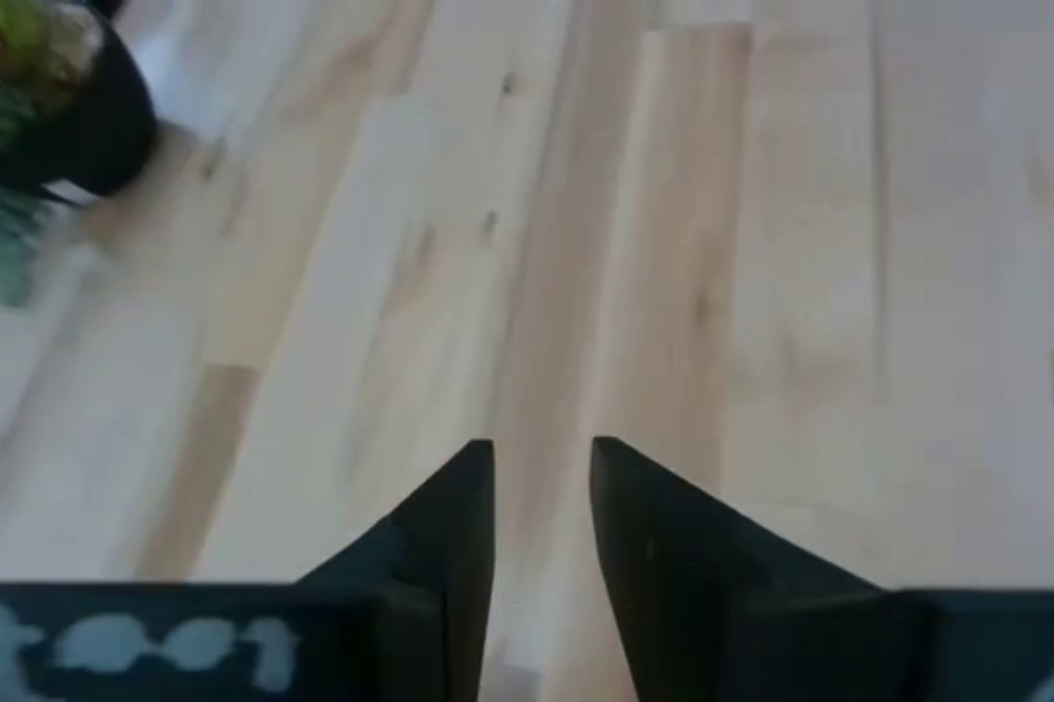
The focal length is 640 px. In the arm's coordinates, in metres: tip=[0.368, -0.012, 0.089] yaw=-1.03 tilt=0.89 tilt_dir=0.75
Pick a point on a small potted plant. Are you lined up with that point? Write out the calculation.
Small potted plant: pixel (6, 100)
Where the gripper would land if lowered vertically: (604, 572)
Error right in the picture ~ -0.229 m
Error up in the picture ~ 0.192 m
Picture right, in the arm's axes = (cos(yaw), sin(yaw)) = (cos(-1.03), sin(-1.03)) = (0.515, -0.857)
Picture up, in the arm's axes = (-sin(yaw), cos(yaw)) = (0.857, 0.515)
Move = error right * picture right + error up * picture up = -0.229 * (0.515, -0.857) + 0.192 * (0.857, 0.515) = (0.047, 0.295) m
New position = tip + move = (0.368, -0.012) + (0.047, 0.295) = (0.415, 0.283) m
Length of the move = sqrt(0.047**2 + 0.295**2) = 0.299 m
Lined up (within 0.02 m)? 0.299 >= 0.02, so no
